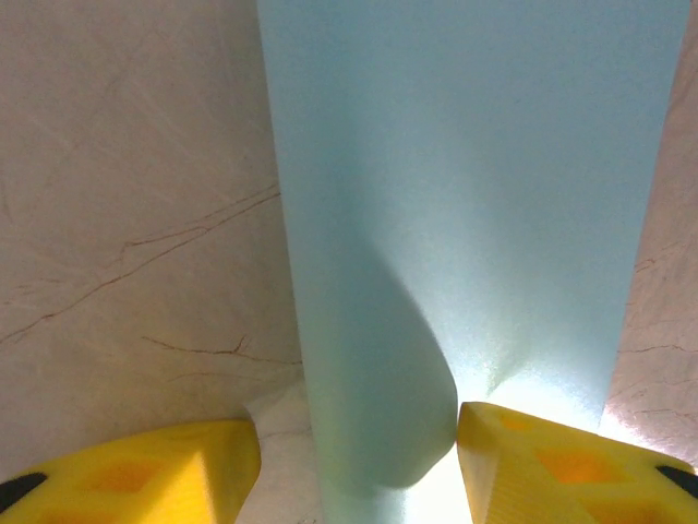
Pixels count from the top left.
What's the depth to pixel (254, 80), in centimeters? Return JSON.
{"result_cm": 6.5}
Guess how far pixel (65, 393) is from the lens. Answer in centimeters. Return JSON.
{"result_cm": 7.3}
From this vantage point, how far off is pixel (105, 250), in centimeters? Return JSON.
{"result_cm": 6.7}
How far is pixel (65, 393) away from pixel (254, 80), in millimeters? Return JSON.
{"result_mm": 62}
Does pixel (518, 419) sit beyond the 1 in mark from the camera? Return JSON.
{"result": true}
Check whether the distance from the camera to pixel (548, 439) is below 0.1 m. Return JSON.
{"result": true}
